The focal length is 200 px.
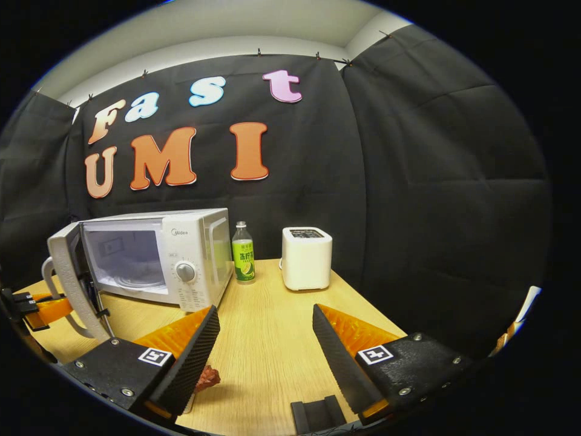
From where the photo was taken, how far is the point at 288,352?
259 millimetres

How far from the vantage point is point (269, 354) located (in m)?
0.251

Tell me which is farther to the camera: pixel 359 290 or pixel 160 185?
pixel 359 290

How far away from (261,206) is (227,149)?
32.2 cm

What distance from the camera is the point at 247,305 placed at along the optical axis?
1.392 ft

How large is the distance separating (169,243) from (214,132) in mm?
650

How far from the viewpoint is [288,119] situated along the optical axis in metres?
0.783

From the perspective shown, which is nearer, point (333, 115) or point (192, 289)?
point (192, 289)

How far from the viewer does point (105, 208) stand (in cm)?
64.7

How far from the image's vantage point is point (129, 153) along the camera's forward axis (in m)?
0.646

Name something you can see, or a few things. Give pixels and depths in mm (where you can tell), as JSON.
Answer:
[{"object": "white microwave oven", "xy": [160, 258]}, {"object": "bench", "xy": [263, 338], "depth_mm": 298}]

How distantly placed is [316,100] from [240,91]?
37.8 cm

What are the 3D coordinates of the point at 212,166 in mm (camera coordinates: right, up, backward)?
(-328, 252, -747)

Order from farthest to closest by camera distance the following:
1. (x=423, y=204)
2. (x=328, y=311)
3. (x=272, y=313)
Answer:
(x=423, y=204)
(x=272, y=313)
(x=328, y=311)

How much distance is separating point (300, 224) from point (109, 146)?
1.127 m

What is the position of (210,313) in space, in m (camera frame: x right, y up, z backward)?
(-0.059, -0.085, -0.123)

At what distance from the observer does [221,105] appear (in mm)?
720

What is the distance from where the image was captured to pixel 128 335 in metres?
0.214
